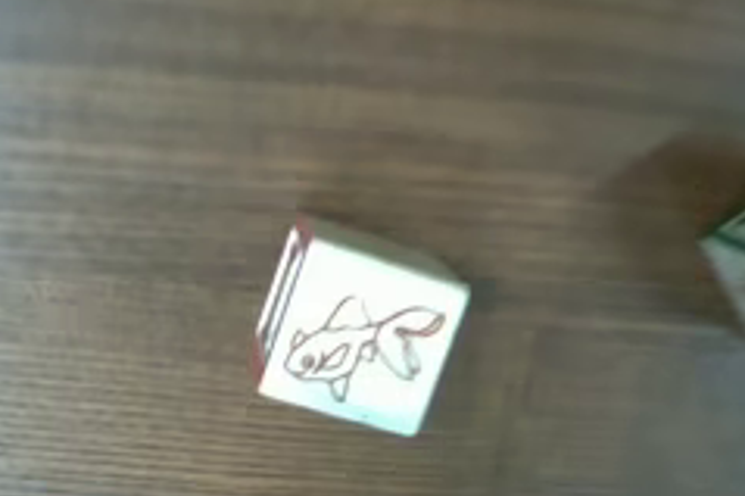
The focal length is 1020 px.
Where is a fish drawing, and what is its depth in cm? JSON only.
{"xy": [356, 338], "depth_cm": 17.8}
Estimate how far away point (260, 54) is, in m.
0.195
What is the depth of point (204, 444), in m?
0.208
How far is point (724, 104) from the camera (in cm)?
21.5
